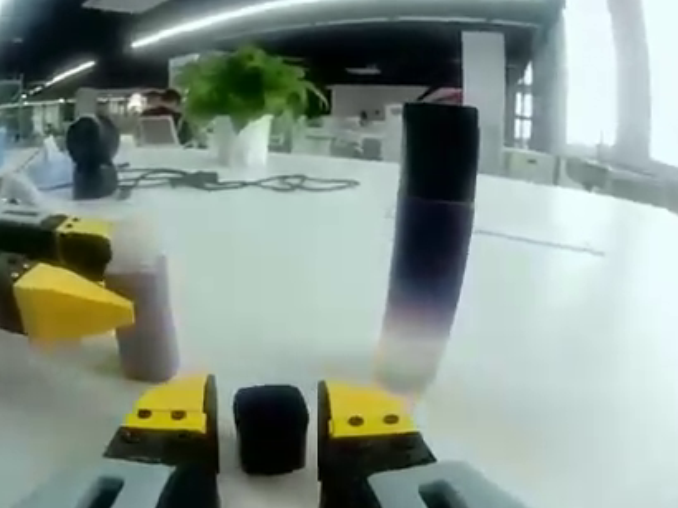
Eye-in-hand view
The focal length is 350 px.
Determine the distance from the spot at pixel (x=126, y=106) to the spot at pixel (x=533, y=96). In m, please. 5.90 m
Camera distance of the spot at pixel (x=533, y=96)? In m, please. 4.28 m
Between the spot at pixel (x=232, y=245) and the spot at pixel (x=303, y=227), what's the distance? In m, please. 0.09 m
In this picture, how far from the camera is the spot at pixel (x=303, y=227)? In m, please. 0.39 m
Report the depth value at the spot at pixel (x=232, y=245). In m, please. 0.32 m
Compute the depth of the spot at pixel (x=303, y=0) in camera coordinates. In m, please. 3.21 m
